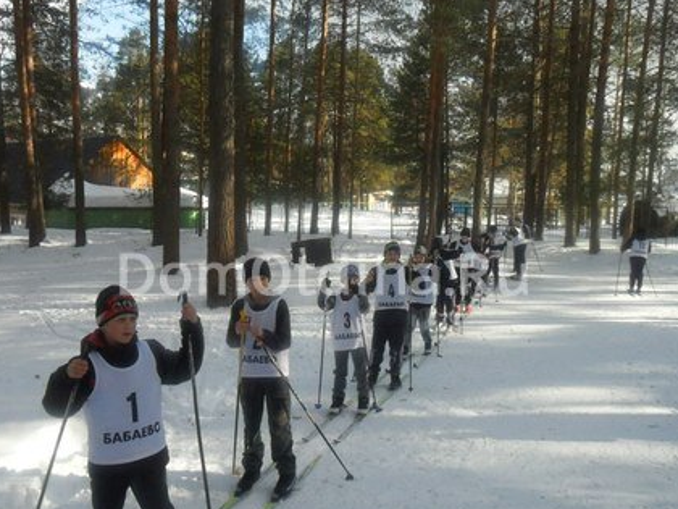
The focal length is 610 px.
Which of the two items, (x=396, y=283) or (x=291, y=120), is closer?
(x=396, y=283)

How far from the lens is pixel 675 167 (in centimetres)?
4753

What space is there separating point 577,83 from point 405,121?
12.1 metres

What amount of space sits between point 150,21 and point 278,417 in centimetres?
1530

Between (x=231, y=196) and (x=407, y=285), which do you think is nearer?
(x=407, y=285)

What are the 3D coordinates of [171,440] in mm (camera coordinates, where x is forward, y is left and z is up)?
(6072, 1692, -1879)

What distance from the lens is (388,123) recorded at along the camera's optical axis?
35.1 meters

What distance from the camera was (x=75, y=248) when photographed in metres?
20.6

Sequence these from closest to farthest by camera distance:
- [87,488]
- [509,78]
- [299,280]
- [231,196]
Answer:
[87,488] → [231,196] → [299,280] → [509,78]

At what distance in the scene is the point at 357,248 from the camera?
2480 centimetres

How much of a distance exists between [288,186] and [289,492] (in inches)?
899

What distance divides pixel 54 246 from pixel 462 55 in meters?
14.9

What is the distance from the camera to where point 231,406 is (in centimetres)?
717

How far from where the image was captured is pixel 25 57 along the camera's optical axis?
19302 mm

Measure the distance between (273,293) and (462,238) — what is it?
9.89m

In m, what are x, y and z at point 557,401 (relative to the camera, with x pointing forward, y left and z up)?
(7.31, -2.62, -1.76)

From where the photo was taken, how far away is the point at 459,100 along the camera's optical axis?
3329 centimetres

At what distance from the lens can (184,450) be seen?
591 centimetres

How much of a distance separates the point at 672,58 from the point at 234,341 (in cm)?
2422

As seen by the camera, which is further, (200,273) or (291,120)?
(291,120)

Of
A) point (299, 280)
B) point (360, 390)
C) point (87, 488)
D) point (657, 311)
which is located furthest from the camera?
point (299, 280)

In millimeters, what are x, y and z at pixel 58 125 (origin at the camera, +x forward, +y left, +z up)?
(27465, 12674, 5832)

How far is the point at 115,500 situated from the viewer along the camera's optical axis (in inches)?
135
